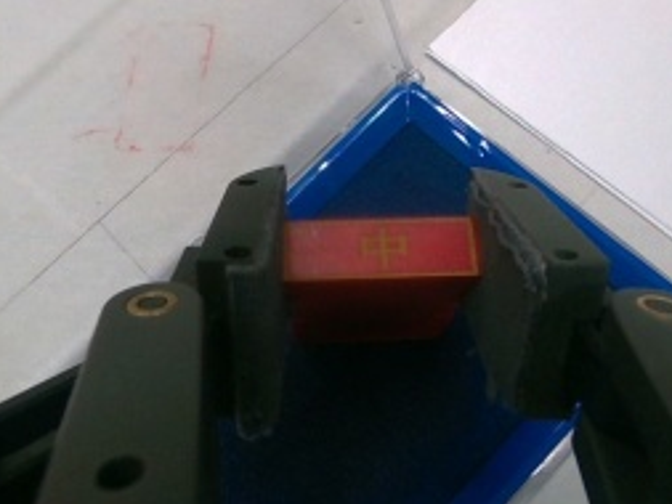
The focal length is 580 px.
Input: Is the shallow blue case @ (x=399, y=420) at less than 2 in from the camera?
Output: No
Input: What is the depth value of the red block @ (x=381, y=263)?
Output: 4.0 in
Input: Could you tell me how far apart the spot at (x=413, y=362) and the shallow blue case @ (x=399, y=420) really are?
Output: 0.5 in
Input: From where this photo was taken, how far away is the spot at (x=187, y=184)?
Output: 6.3 in
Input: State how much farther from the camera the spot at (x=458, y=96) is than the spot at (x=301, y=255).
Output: 2.3 in
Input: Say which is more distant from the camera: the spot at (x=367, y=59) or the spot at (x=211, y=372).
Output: The spot at (x=367, y=59)
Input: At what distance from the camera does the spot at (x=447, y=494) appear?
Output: 4.6 in
